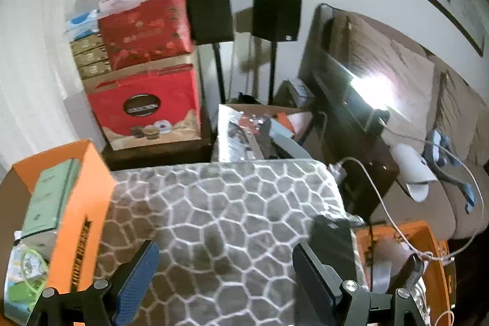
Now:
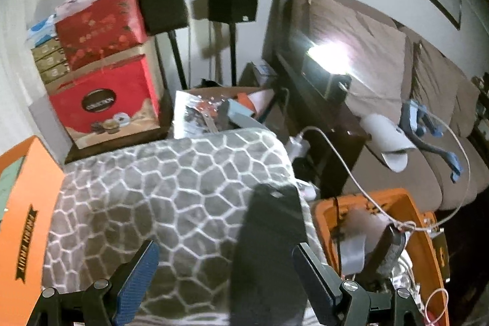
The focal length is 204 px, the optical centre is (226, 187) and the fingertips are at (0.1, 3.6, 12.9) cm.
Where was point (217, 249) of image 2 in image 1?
[285, 272]
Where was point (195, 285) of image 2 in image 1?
[266, 303]
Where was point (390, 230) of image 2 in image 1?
[413, 259]
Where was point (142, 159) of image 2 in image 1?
[206, 178]
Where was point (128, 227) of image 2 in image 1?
[198, 247]
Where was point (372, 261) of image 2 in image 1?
[395, 285]
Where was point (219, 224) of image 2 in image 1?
[286, 249]
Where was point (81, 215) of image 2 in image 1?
[140, 229]
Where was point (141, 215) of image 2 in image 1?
[211, 236]
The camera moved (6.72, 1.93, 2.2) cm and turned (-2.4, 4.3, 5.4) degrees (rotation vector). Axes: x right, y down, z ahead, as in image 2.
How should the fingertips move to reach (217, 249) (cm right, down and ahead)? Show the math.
In image 1: (285, 272)
Lens distortion: too large to triangulate
Depth by eye: about 19.5 cm
Right of the camera: about -0.9 cm
Down from the camera: about 6.1 cm
Offset = (right, down, depth) - fingertips = (-0.9, 6.1, 19.5) - (0.1, 3.6, 12.9) = (-1.0, 2.5, 6.6) cm
Between the fingers? no
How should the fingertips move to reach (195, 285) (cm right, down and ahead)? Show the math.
In image 1: (266, 303)
Lens distortion: too large to triangulate
Depth by eye: about 17.3 cm
Right of the camera: about -2.8 cm
Down from the camera: about 9.1 cm
Offset = (right, down, depth) - fingertips = (-2.8, 9.1, 17.3) - (0.1, 3.6, 12.9) = (-2.9, 5.5, 4.4) cm
Between the fingers? no
